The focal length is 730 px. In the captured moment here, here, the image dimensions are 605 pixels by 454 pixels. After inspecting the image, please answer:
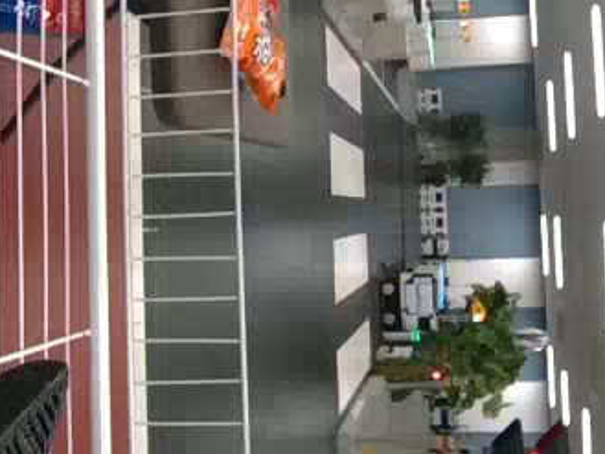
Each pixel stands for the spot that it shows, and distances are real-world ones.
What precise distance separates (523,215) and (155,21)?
8.027 metres

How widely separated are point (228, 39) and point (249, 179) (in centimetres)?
285.2

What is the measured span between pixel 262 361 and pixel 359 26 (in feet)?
12.404

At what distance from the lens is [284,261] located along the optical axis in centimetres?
458.6

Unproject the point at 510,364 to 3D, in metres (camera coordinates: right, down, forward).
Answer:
(2.083, 1.381, 7.247)

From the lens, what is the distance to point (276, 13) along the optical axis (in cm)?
147.5

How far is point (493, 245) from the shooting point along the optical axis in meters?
8.703

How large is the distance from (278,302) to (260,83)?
3.225 meters

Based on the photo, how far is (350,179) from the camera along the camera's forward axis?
651.9 cm

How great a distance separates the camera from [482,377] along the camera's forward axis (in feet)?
23.817

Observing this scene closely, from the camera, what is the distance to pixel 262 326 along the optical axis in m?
4.177

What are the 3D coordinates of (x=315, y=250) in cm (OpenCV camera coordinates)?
(9.9, 16.7, 530.7)

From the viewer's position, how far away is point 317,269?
534.1 centimetres

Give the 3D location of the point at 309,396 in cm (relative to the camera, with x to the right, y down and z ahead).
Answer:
(5.7, 113.6, 499.7)

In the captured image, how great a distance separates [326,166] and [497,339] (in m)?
2.894

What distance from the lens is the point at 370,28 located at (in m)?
6.897

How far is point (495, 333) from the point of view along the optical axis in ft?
24.082

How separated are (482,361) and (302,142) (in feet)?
11.238
